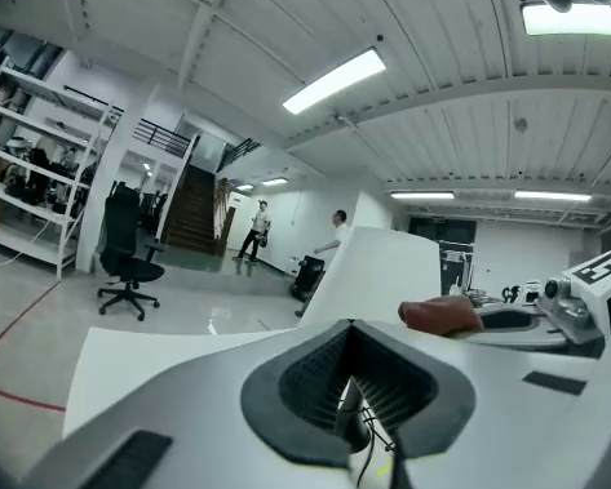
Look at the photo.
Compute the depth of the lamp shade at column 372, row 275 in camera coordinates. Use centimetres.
21.4 cm
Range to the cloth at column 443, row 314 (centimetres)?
13.3 cm
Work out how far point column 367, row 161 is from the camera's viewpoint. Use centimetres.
315.4 cm
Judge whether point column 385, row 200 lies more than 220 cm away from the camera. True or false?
true
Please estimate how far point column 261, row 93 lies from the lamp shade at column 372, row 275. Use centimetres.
294.7 cm
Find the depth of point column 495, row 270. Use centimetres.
282.8 cm
